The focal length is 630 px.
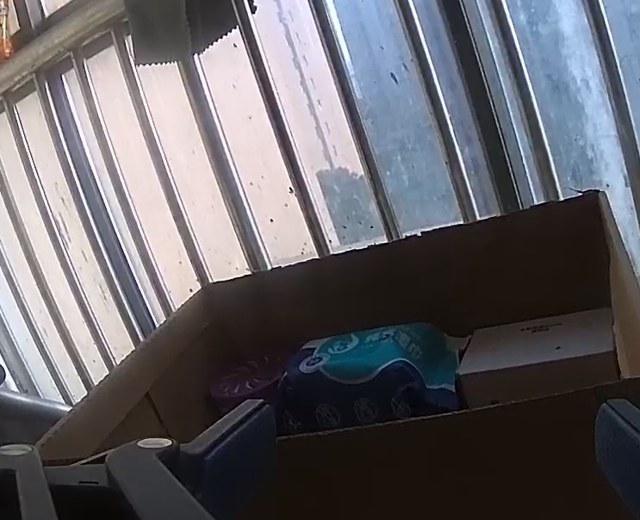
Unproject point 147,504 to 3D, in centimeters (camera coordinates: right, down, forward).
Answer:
(-2.3, 3.0, 7.6)

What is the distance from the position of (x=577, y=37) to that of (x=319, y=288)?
1.781 ft

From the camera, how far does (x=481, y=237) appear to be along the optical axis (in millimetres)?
397

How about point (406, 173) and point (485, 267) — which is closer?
point (485, 267)

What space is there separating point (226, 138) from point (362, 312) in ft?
2.036

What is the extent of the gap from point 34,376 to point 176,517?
1.589m

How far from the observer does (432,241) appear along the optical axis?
410 mm

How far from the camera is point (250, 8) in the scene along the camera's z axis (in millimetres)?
882

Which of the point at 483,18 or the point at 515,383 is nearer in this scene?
the point at 515,383

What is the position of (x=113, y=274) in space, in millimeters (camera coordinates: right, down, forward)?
(-402, 27, 1203)

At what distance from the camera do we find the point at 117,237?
1.190m

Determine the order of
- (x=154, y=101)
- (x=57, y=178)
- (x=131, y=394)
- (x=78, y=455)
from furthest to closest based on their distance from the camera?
(x=57, y=178)
(x=154, y=101)
(x=131, y=394)
(x=78, y=455)

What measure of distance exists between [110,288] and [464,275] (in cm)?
96.3

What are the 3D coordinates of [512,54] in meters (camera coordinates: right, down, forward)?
(0.235, -0.260, 0.757)

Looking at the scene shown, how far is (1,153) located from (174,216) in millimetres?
508

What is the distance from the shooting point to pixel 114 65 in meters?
1.037

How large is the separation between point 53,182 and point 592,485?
47.92 inches

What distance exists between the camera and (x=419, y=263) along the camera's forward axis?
0.416m

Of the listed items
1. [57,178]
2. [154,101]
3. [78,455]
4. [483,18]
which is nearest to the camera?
[78,455]

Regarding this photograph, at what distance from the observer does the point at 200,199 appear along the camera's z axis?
1.046 m

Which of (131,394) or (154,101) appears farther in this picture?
(154,101)

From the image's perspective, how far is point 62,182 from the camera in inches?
47.37

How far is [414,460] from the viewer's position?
0.737ft
